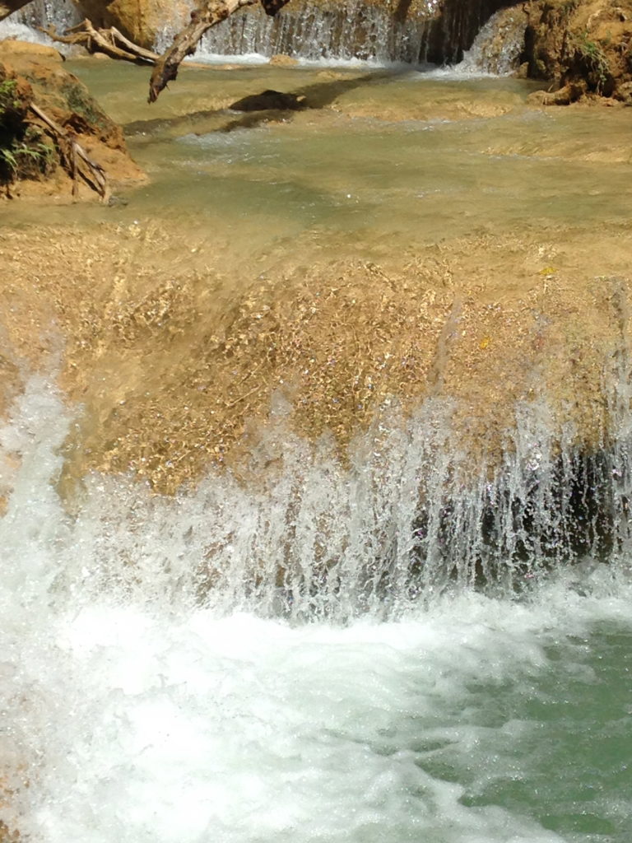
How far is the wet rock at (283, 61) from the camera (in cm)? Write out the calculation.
Edge pixels: (269, 59), (298, 61)
Physical span ≈ 32.6 cm
Span in the image = sqrt((298 - 269)^2 + (61 - 59)^2) = 29 px
Focal length ≈ 1040 px
Depth = focal length * physical span / span in the image = 1040 * 32.6 / 29 = 1169.1 cm
